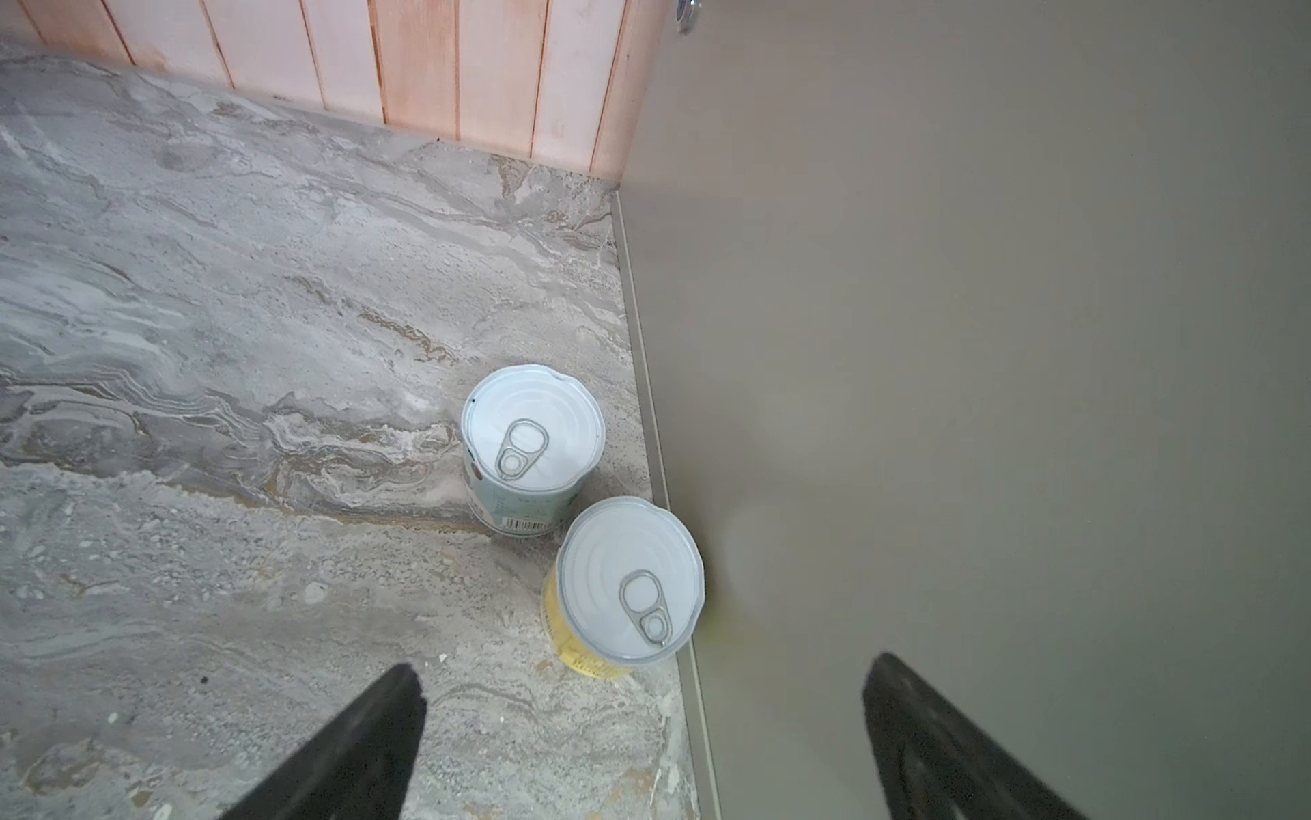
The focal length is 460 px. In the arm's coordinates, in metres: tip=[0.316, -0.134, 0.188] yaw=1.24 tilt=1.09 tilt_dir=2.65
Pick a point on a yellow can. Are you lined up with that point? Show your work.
Yellow can: pixel (625, 579)
Going straight down, the gripper lands at: (537, 732)
Error right in the image ≈ 0.028 m
Error up in the image ≈ 0.056 m
Image right, in the arm's axes = (cos(yaw), sin(yaw)) = (cos(1.24), sin(1.24)) = (0.325, 0.946)
Image up, in the arm's axes = (-sin(yaw), cos(yaw)) = (-0.946, 0.325)
Move = error right × image right + error up × image up = 0.028 × (0.325, 0.946) + 0.056 × (-0.946, 0.325) = (-0.044, 0.045) m
Goal = tip + move = (0.316, -0.134) + (-0.044, 0.045) = (0.272, -0.089) m
Distance to move = √((-0.044)² + 0.045²) = 0.063 m
Lined up (within 0.02 m)? 0.063 ≥ 0.02, so no
